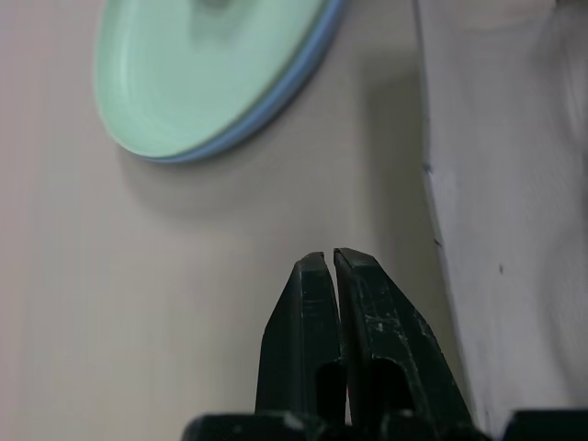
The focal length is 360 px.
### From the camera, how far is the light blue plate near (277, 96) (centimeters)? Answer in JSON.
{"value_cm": 17.2}

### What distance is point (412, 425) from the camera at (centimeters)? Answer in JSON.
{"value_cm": 5.5}

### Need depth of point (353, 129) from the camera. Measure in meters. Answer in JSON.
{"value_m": 0.168}

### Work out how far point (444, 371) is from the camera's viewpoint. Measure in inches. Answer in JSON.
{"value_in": 2.4}

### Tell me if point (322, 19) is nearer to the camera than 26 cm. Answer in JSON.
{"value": true}

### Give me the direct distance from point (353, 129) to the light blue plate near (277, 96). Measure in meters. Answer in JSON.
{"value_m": 0.039}

